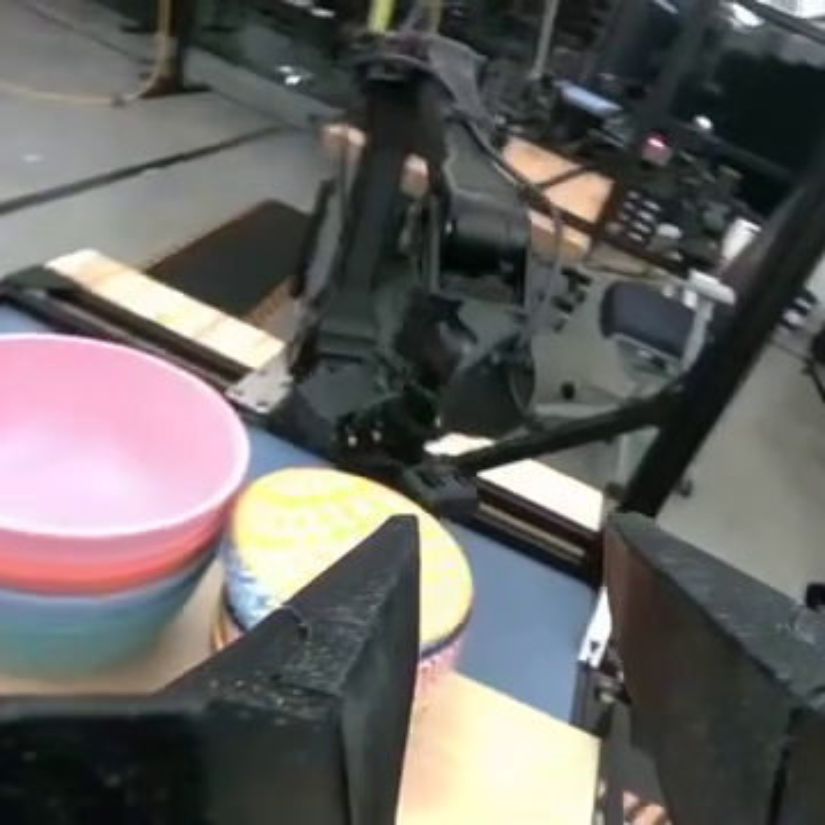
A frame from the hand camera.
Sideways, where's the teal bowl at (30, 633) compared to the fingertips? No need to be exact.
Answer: Left: 7 in
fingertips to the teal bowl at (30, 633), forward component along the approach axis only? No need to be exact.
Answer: Approx. 6 in
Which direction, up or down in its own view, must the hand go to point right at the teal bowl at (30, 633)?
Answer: Down
